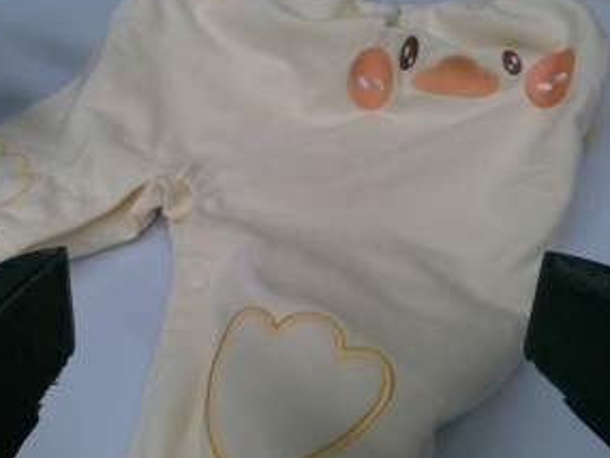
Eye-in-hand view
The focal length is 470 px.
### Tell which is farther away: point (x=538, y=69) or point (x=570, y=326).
point (x=538, y=69)

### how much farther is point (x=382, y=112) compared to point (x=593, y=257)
about 5 centimetres

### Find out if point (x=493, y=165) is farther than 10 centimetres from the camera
yes

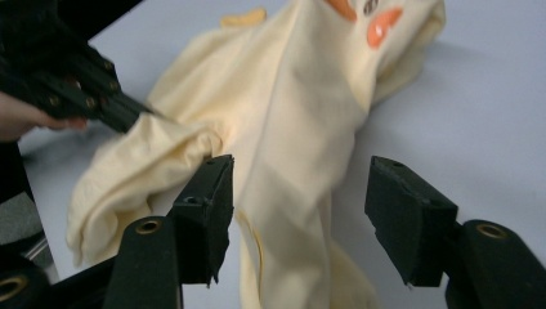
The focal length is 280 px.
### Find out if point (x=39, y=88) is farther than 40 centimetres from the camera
no

